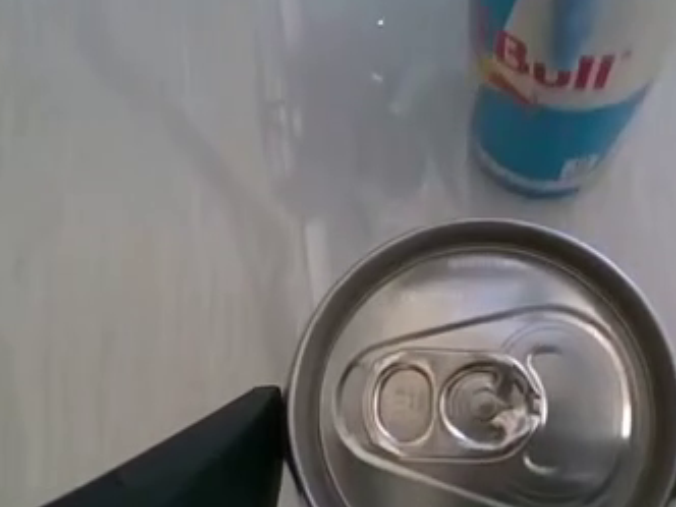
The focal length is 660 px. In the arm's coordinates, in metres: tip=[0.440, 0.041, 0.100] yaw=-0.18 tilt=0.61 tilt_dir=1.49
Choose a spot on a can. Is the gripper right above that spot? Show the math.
Can: pixel (485, 391)
Going straight down, the gripper lands at: (489, 413)
Gap right in the image ~ -0.001 m
Gap up in the image ~ 0.001 m
Image right, in the arm's axes = (cos(yaw), sin(yaw)) = (cos(-0.18), sin(-0.18)) = (0.984, -0.179)
Image up, in the arm's axes = (-sin(yaw), cos(yaw)) = (0.179, 0.984)
Move = gap right * image right + gap up * image up = -0.001 * (0.984, -0.179) + 0.001 * (0.179, 0.984) = (-0.001, 0.001) m
Goal = tip + move = (0.440, 0.041) + (-0.001, 0.001) = (0.439, 0.042) m
Length of the move = sqrt((-0.001)**2 + 0.001**2) = 0.001 m
Lined up (within 0.02 m)? 0.001 < 0.02, so yes
